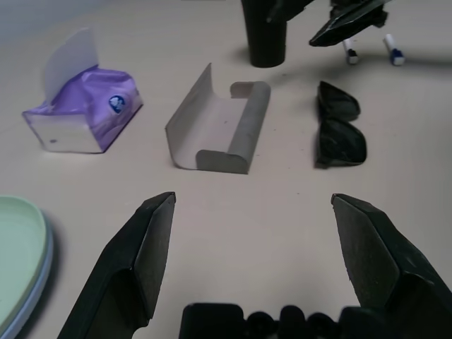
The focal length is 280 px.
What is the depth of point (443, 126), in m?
0.284
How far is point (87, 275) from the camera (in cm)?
22.1
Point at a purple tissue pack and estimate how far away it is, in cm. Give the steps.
Location: (94, 100)
Edge pixels: (40, 141), (111, 70)
Span in the image = √((111 − 40)² + (141 − 70)²) = 100 px
Real span ≈ 12.8 cm
Depth = focal length × real span ÷ span in the image = 280 × 12.8 ÷ 100 = 35.8 cm
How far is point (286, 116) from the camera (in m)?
0.342
